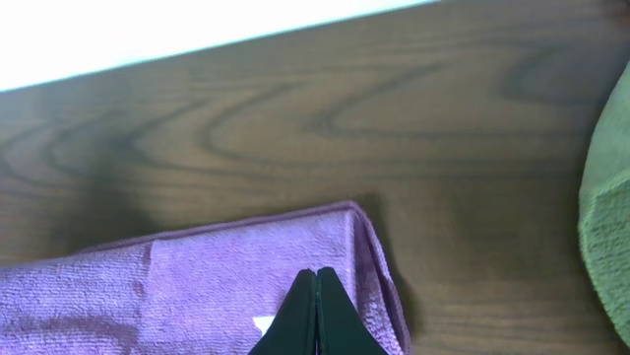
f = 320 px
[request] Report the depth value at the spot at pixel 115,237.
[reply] 26.9 cm.
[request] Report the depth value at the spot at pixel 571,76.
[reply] 20.0 cm.
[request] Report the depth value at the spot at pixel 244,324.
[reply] 18.3 cm.
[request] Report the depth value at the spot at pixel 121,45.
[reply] 36.3 cm.
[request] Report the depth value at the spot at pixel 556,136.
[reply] 19.0 cm.
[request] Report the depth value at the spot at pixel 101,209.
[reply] 28.6 cm.
